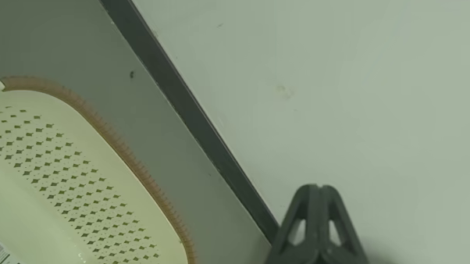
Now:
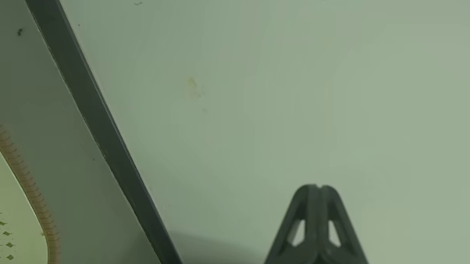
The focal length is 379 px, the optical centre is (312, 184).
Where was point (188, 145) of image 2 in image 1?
[288, 145]
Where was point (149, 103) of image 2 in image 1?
[247, 113]
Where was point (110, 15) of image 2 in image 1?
[199, 40]
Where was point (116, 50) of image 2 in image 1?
[210, 71]
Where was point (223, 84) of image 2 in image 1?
[310, 79]
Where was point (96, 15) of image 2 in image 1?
[188, 43]
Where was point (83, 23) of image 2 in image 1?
[179, 54]
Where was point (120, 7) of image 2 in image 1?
[206, 30]
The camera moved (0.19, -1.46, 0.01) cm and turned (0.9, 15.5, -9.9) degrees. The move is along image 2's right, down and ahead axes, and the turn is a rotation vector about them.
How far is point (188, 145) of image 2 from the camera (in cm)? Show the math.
Same point in image 1: (288, 145)
Lens distortion: small
Corrected for the turn = (288, 145) rotated by (-0.9, -15.5, 9.9) degrees = (188, 136)
Parallax in y = 136 - 145 = -9 px, too small to triangulate
Estimated depth ≈ 62.3 cm
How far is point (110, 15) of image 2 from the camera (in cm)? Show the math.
Same point in image 1: (199, 40)
Lens distortion: too large to triangulate
Estimated depth ≈ 51.7 cm
